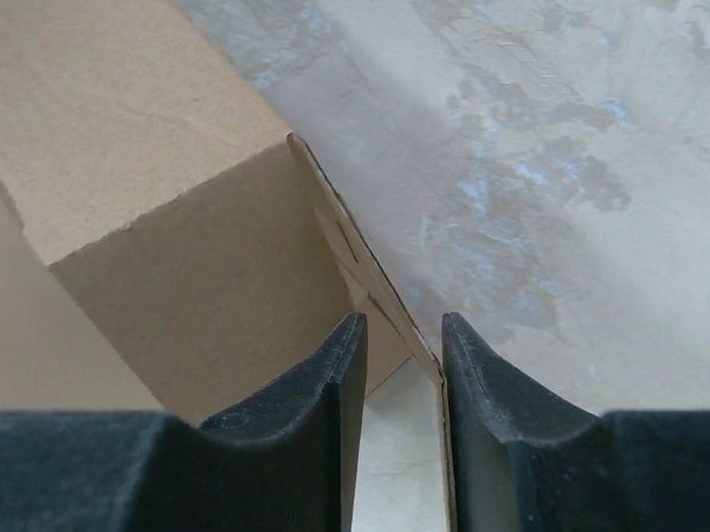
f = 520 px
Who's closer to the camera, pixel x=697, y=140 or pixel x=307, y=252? pixel x=307, y=252
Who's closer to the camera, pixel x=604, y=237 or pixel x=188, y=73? pixel x=188, y=73
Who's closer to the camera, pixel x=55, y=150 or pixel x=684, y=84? pixel x=55, y=150
